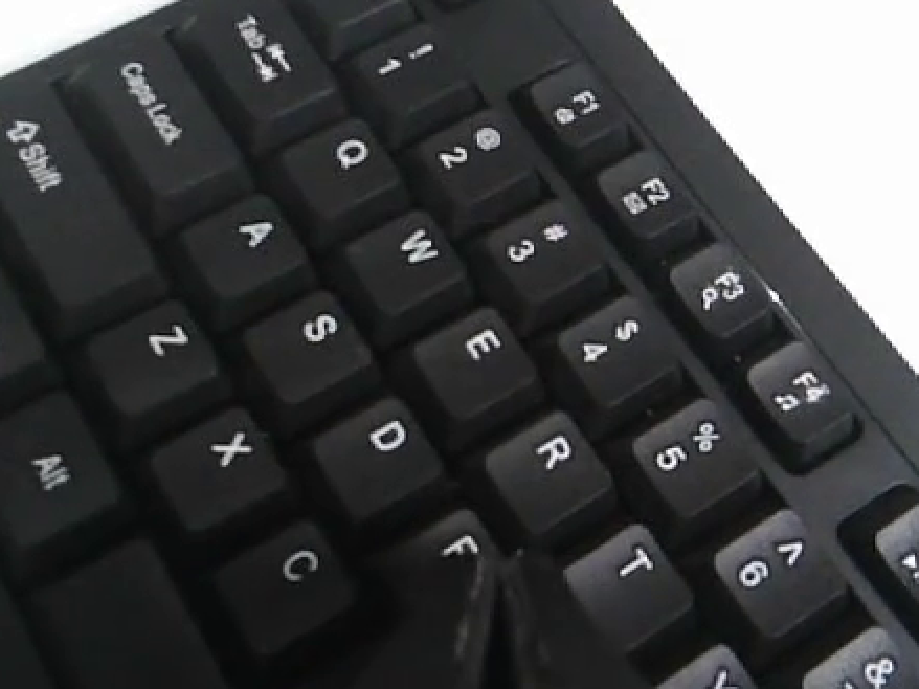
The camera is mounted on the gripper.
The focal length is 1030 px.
The lateral correction needed for the keyboard near [361, 262] is to the left.
Pointing the TCP at the keyboard near [361, 262] means moving it in the image up.
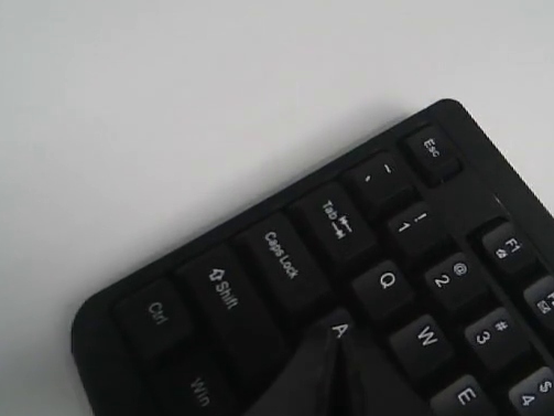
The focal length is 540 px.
The lateral correction needed for the keyboard near [415, 240] is to the right.
Pointing the TCP at the keyboard near [415, 240] means moving it in the image up.
